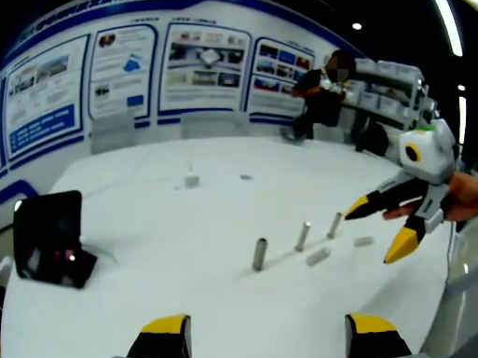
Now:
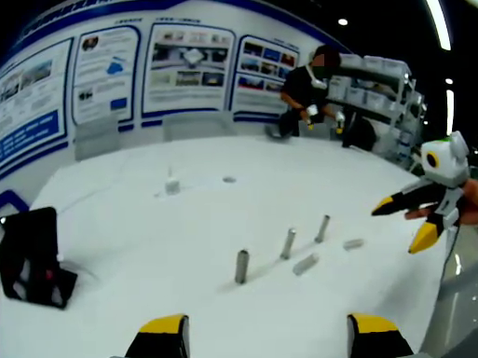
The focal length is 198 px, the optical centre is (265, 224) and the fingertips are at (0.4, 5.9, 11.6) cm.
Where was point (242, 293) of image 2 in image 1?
[257, 281]
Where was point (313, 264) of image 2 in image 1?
[325, 257]
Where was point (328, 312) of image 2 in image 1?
[337, 308]
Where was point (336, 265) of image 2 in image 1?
[347, 260]
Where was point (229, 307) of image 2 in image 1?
[245, 292]
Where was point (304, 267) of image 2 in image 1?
[316, 259]
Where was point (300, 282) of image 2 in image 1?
[312, 274]
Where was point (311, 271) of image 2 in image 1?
[323, 263]
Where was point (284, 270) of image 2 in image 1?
[298, 261]
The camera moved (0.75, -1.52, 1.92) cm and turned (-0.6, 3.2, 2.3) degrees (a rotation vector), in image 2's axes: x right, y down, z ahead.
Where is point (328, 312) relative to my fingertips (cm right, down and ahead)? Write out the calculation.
Match in image 1: (337, 308)
Lens distortion: too large to triangulate
Depth by eye ≈ 25.2 cm
Right of the camera ≈ 9.0 cm
Down from the camera ≈ 12.6 cm
From the fingertips = (right, down, depth) − fingertips = (9.0, 12.6, 25.2) − (0.4, 5.9, 11.6) = (8.6, 6.7, 13.6) cm
Between the fingers? no
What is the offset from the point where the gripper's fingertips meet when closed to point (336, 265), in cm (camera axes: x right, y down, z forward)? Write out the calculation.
Match in image 1: (347, 260)
Lens distortion: small
With the camera's turn undone = (347, 260) rotated by (0.6, -3.2, -2.3) degrees = (335, 254)
Parallax in y = 254 − 265 = -11 px
Pixels from centre = 254 − 224 = 30 px
Depth = (focal length × move down − pixels from centre × move ahead) ÷ parallax = (198 × (-1.52) − 30 × 1.92) ÷ (-11) = (-300.96 − 57.6) ÷ (-11) = -358.56 ÷ (-11) = 32.6 cm
Right of the camera ≈ 12.6 cm
Down from the camera ≈ 7.1 cm
From the fingertips = (right, down, depth) − fingertips = (12.6, 7.1, 32.6) − (0.4, 5.9, 11.6) = (12.2, 1.2, 21.0) cm
Between the fingers? no
